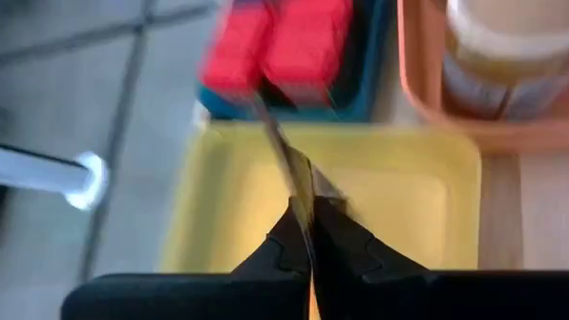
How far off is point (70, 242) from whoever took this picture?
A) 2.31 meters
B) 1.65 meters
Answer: B
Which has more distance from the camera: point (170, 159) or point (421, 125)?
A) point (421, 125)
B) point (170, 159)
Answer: B
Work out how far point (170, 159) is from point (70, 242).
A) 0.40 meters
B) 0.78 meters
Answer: B
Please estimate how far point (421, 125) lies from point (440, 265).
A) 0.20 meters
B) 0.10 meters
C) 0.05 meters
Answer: B
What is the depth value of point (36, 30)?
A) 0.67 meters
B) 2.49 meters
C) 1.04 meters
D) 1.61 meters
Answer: B
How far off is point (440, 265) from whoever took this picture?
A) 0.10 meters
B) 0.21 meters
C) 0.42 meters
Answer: B
